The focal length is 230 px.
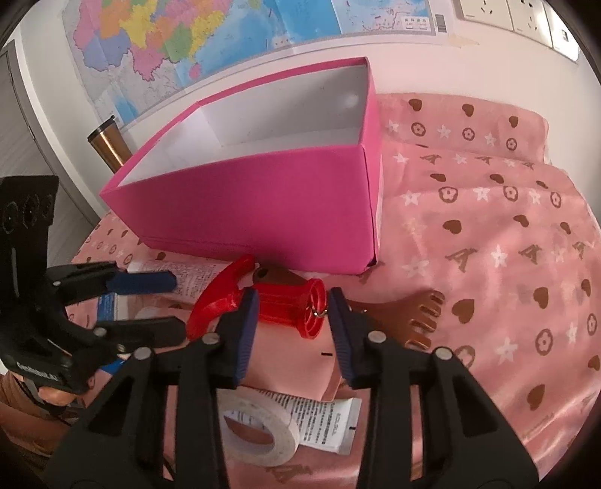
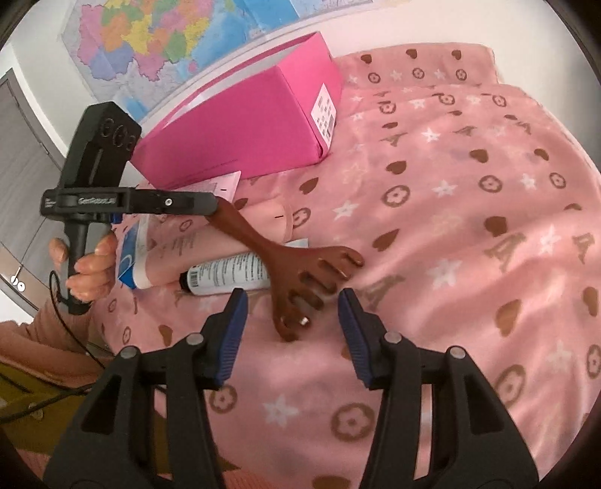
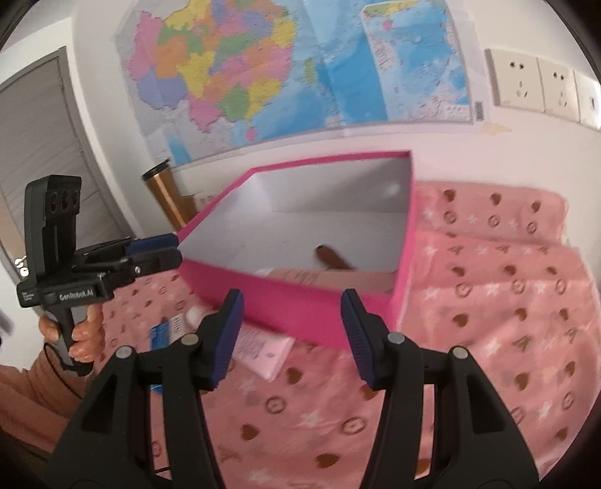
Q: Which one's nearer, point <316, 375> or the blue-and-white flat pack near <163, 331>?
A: Comparing how far point <316, 375> and the blue-and-white flat pack near <163, 331> are from the camera, the nearer is point <316, 375>.
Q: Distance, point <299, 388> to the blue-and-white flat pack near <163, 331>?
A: Straight-line distance, point <299, 388> to the blue-and-white flat pack near <163, 331>: 0.199 m.
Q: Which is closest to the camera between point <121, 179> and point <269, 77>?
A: Out of point <121, 179> and point <269, 77>, closest to the camera is point <269, 77>.
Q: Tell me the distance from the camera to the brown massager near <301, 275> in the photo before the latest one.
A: The brown massager near <301, 275> in the photo before the latest one lies at roughly 0.132 m from the camera.
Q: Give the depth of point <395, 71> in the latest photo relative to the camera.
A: In camera coordinates, point <395, 71> in the latest photo has a depth of 0.237 m.
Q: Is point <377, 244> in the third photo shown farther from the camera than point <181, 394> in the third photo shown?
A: yes
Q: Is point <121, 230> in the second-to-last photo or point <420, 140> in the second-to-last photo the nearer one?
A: Looking at point <121, 230> in the second-to-last photo and point <420, 140> in the second-to-last photo, the camera sits closer to point <420, 140> in the second-to-last photo.
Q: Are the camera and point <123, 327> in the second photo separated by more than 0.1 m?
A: yes
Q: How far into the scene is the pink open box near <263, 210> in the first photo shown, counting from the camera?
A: The depth at the pink open box near <263, 210> in the first photo shown is 0.135 m.
